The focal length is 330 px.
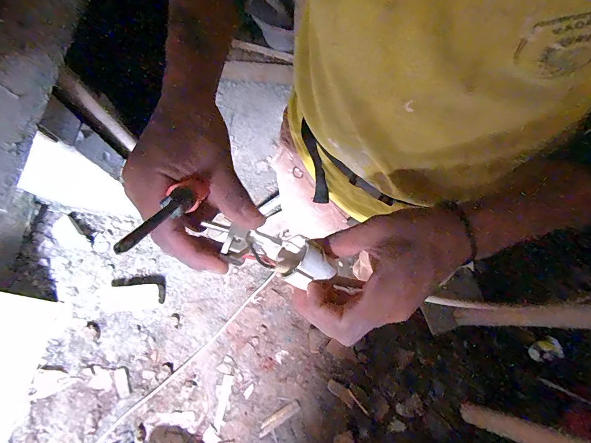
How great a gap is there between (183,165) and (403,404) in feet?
3.480

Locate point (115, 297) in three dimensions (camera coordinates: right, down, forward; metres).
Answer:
(-0.609, 0.258, 1.121)

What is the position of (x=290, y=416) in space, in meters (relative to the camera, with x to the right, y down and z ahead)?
(-0.017, 0.597, 1.012)

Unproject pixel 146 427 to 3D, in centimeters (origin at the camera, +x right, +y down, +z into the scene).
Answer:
(-44.2, 61.0, 98.2)

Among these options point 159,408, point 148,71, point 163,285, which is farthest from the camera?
point 163,285

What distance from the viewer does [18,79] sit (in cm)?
56.9

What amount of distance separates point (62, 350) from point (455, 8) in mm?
1316

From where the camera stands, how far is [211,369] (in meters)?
1.055

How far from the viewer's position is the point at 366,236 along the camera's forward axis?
245 millimetres

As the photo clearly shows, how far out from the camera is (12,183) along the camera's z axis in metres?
0.580

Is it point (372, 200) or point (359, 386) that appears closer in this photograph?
point (372, 200)

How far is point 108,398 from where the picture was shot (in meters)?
1.004

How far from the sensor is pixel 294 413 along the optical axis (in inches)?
39.99

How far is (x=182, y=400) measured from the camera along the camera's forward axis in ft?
3.348

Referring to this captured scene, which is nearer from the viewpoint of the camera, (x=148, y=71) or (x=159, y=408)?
(x=148, y=71)

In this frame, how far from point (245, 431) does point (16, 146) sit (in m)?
0.934

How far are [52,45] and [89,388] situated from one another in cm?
94.0

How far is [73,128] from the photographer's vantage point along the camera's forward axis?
721 millimetres

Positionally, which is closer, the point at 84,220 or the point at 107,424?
the point at 107,424

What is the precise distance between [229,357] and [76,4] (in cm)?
98.8

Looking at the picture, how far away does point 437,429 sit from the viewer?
37.13 inches

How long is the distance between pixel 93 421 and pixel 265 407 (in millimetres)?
501

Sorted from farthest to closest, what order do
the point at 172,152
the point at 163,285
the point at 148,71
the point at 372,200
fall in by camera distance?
the point at 163,285 → the point at 148,71 → the point at 372,200 → the point at 172,152
